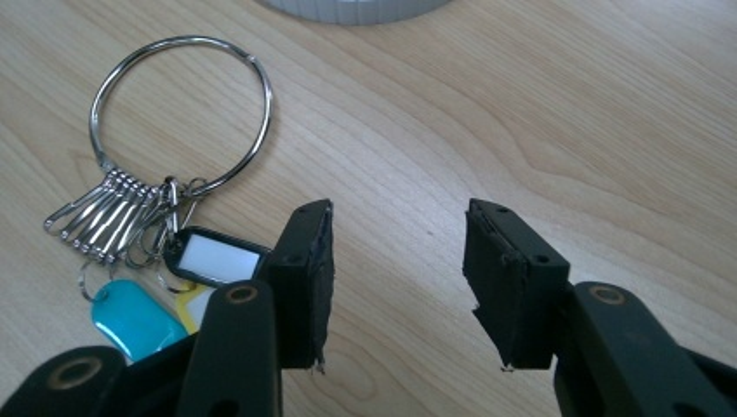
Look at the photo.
Find the distance between the point at (508, 59) and the camera.
A: 791 mm B: 488 mm C: 301 mm D: 186 mm
Answer: D: 186 mm
does the camera sit more than 310 mm from the point at (649, 127)
A: Yes B: No
Answer: B: No
From where this photo was taken, how far away is the point at (539, 181)?
A: 168 mm B: 309 mm C: 92 mm D: 568 mm
Answer: A: 168 mm
what is distance of the point at (122, 119) to the camera
A: 180 mm B: 106 mm C: 62 mm D: 37 mm
Answer: A: 180 mm
Next, the distance between the point at (355, 179) and the point at (517, 205).
A: 72 mm B: 121 mm C: 339 mm D: 202 mm
Answer: A: 72 mm
Estimate depth: the point at (355, 179).
A: 170 mm B: 302 mm
Answer: A: 170 mm
Work out how far the point at (630, 200) is from the camera's viewpoint.
A: 165 mm B: 704 mm C: 341 mm
Answer: A: 165 mm
Need depth of the point at (517, 205) from the camera.
A: 165 mm B: 555 mm C: 90 mm D: 303 mm
Answer: A: 165 mm
